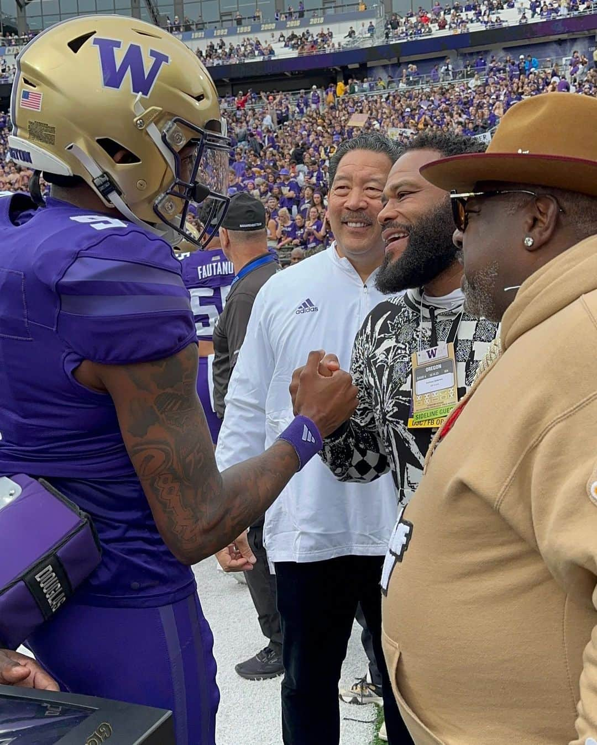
1. Measure the gold football helmet seen at (124, 121) for me, longest side.
1. 0.3 m 2. 0.2 m
1
2. How wide is the gold football helmet seen at (124, 121), so I know how far to open the claw?
1. 0.1 m 2. 1.0 m 3. 0.2 m 4. 0.5 m
3
3. Range to the sunglasses seen at (468, 194)?
1. 0.7 m 2. 1.1 m 3. 1.5 m 4. 2.2 m
3
4. Before the grasp: does the purple adidas wristband seen at (303, 439) fit within a 0.05 m grip aperture?
1. Yes 2. No
2
5. which one is more distant the lanyard seen at (434, 329) or the purple adidas wristband seen at (303, 439)
1. the lanyard 2. the purple adidas wristband
1
